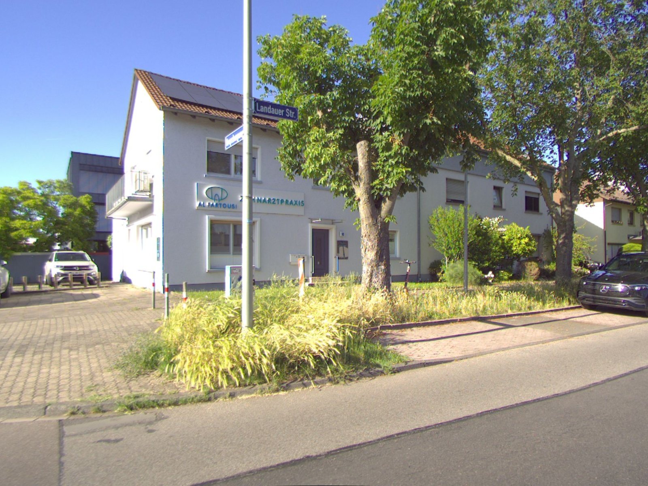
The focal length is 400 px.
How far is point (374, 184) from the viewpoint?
344 inches

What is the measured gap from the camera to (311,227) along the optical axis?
17408mm

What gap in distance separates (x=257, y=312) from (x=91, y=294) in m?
9.03

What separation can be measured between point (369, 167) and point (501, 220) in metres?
19.0

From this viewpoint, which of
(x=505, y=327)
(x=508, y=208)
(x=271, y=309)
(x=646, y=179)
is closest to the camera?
(x=271, y=309)

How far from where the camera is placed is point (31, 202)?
925 inches

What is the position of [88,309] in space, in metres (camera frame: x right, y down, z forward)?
(-5.99, 1.62, 10.17)

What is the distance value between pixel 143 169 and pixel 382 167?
9763mm

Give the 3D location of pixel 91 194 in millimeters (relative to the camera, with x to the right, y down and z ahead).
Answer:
(-18758, -3796, 32362)

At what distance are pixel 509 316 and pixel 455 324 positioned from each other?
1949 mm

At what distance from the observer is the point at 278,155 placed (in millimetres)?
10820

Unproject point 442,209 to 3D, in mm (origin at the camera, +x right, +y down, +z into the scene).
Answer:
(6096, -1639, 20410)

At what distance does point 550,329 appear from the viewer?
8.12 meters

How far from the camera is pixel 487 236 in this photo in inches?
821

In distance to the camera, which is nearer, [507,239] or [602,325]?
[602,325]

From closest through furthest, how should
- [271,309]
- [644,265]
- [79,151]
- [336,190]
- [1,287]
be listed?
[271,309] → [336,190] → [644,265] → [1,287] → [79,151]

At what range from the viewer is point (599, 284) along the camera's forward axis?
34.9ft

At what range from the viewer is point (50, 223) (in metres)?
24.6

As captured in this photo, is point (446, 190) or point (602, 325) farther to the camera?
point (446, 190)

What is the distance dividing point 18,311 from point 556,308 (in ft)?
46.5

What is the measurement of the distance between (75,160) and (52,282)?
1937cm

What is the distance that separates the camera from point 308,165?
936 centimetres

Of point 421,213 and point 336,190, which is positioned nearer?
point 336,190
